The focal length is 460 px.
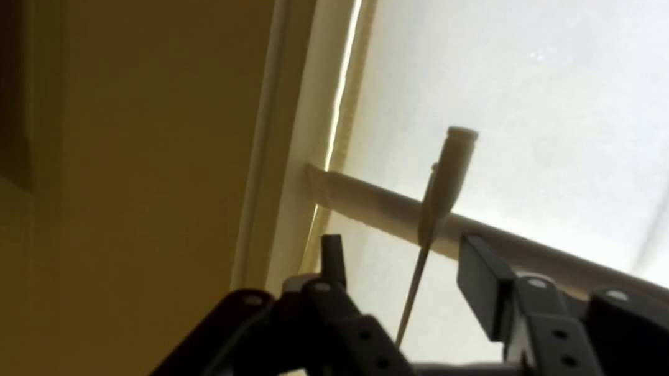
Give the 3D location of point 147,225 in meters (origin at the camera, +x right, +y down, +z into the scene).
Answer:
(-0.105, 0.021, 0.253)

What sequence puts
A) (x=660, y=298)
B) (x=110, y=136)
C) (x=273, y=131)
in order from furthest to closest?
1. (x=110, y=136)
2. (x=273, y=131)
3. (x=660, y=298)

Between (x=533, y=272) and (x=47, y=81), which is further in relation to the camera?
(x=47, y=81)

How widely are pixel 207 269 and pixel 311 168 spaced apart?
0.265ft

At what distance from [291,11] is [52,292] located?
0.940ft

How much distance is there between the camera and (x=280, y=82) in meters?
0.19

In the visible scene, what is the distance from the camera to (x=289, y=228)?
202 millimetres

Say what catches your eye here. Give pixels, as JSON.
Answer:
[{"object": "thin string", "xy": [414, 289]}]

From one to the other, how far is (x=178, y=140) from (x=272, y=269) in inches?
3.22

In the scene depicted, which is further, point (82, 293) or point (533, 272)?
point (82, 293)

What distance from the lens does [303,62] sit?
179 millimetres

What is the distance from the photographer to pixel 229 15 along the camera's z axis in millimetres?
199

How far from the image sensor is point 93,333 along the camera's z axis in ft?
1.00

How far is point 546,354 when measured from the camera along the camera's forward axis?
0.09m

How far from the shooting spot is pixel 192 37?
0.21m

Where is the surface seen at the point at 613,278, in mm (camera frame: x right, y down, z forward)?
(87, 29, 145)

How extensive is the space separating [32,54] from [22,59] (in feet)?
0.05

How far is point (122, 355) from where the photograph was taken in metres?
0.29
